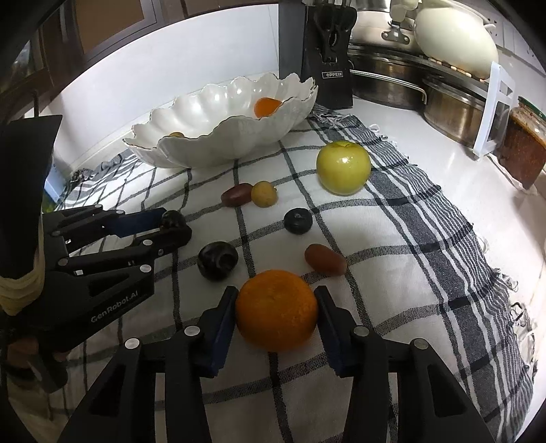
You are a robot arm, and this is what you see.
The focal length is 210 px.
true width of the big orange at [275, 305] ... 1.6 inches
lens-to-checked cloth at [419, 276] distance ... 4.8 inches
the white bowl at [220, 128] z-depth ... 6.3 inches
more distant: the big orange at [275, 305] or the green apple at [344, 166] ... The green apple
